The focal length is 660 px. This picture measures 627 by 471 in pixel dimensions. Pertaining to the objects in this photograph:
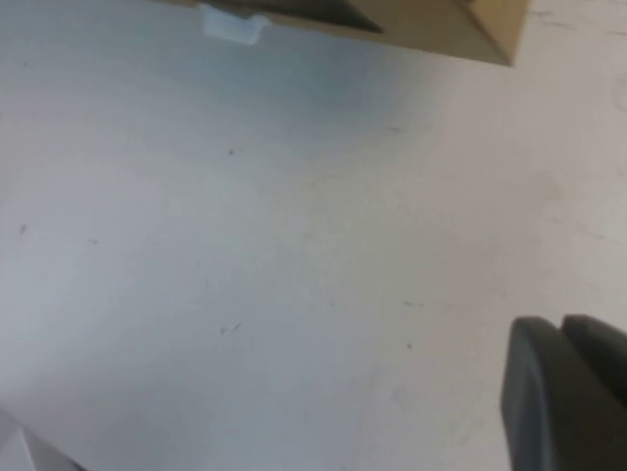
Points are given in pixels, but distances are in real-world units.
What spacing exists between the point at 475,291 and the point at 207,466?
19.4cm

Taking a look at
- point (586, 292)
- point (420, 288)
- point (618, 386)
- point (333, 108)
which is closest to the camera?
point (618, 386)

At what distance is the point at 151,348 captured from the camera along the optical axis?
17.51 inches

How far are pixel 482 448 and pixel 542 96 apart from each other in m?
0.197

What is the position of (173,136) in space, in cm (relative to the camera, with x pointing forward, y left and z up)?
(48.5, 10.3, 7.3)

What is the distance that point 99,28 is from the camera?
54.8cm

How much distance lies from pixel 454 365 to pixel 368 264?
78 mm

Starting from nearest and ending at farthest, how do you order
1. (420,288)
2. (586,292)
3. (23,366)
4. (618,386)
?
(618,386)
(586,292)
(420,288)
(23,366)

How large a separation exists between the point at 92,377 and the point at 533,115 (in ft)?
1.099

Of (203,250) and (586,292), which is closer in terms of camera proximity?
(586,292)

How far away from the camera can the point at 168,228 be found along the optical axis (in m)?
0.465

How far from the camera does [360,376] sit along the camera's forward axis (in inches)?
14.98

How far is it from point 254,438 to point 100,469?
0.117m

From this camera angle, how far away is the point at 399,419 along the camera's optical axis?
365 millimetres

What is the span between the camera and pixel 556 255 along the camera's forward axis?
1.161 ft

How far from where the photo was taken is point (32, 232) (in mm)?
520

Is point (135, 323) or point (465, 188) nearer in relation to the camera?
point (465, 188)

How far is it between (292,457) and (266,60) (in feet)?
0.879

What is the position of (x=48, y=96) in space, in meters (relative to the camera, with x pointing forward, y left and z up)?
(0.553, 0.222, 0.117)

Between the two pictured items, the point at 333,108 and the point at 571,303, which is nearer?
the point at 571,303

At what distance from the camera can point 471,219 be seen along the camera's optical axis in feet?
1.238

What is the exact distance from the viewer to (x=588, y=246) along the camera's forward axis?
349 mm

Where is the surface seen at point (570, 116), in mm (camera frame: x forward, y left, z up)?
(370, -142, 66)
